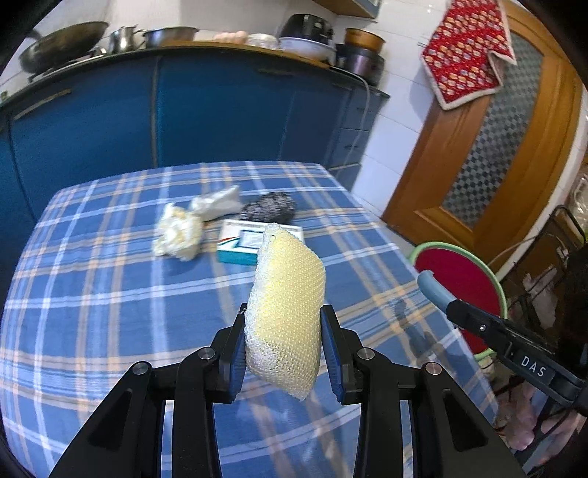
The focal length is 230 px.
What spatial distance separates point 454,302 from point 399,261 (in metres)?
0.147

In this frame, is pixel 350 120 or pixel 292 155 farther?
pixel 350 120

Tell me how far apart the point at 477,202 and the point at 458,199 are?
12.3cm

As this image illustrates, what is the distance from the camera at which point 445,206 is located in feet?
3.508

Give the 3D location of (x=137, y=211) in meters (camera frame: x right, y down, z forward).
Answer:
(-0.207, -0.054, 0.257)

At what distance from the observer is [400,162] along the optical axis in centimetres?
120.5

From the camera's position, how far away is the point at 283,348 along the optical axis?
88mm

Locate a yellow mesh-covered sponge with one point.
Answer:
(287, 305)

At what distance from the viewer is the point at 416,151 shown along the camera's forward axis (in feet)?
3.444

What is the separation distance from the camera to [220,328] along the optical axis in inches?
7.04

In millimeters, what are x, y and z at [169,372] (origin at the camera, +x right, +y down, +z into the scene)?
(-45, 45, 67)

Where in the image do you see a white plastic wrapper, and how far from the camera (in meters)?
[217,200], 0.256 meters

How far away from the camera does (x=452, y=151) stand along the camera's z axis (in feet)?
2.929

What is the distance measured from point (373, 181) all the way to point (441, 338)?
1.367 meters

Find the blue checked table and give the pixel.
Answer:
(92,294)

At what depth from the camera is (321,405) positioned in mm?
146

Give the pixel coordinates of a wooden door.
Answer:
(496,147)

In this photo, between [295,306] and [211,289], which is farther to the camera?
[211,289]

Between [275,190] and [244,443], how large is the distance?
33.0cm

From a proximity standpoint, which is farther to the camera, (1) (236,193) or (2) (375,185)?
(2) (375,185)

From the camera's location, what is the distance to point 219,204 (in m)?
0.258
